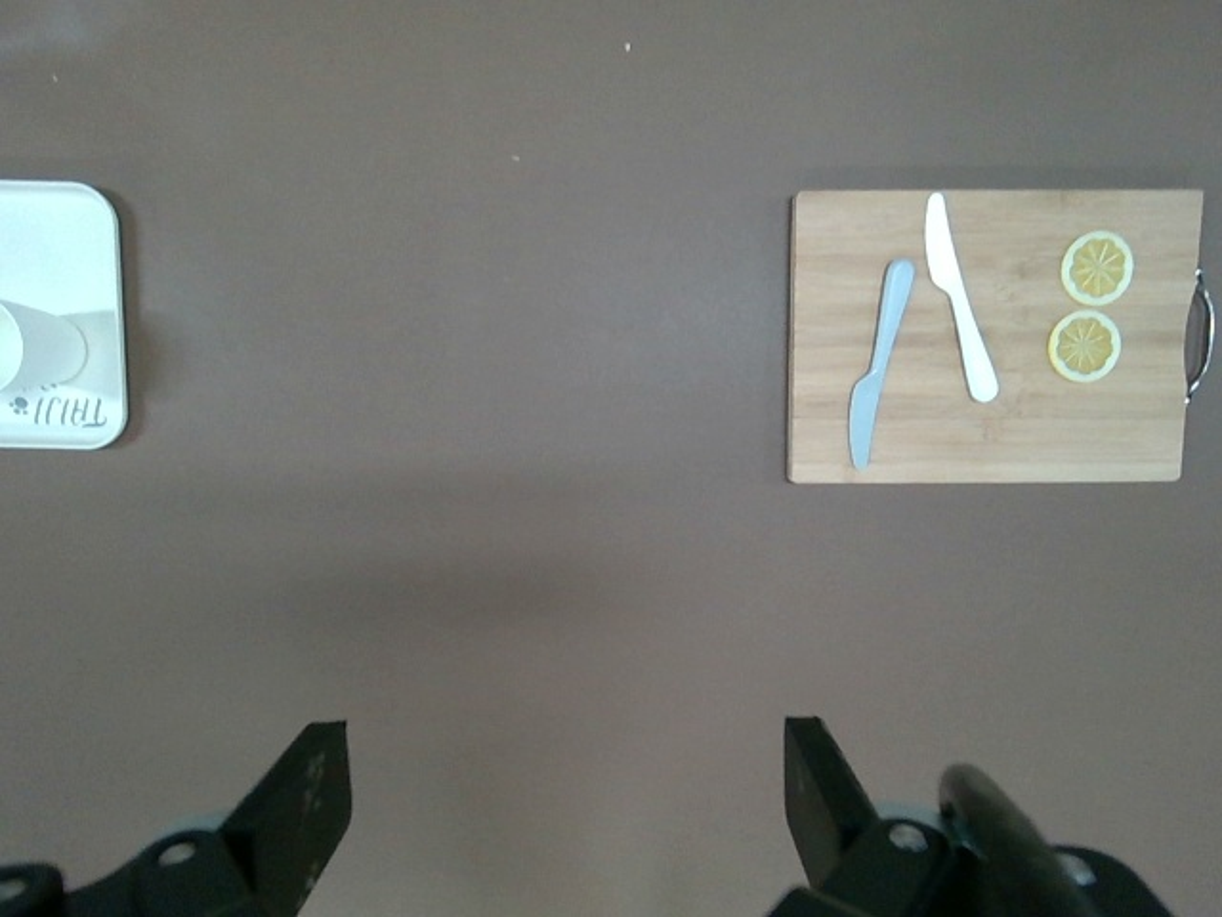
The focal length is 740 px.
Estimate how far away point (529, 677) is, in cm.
65.3
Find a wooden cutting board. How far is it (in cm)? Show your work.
Position in the image: (1051, 428)
Opposite edges: (790, 337), (1184, 335)
Size in the image = √((1184 − 790)² + (337 − 335)²) = 394 px
True size ≈ 32.9 cm
Distance from the camera = focal length × true size / size in the image = 740 × 32.9 / 394 = 61.8 cm
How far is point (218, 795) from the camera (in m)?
0.666
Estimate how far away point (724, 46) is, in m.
0.599
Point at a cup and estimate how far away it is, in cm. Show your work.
Position in the image: (41, 342)
Opposite edges: (43, 312), (43, 384)
Size in the image = 384 − 312 = 72 px
True size ≈ 5.9 cm
Distance from the camera = focal length × true size / size in the image = 740 × 5.9 / 72 = 60.6 cm
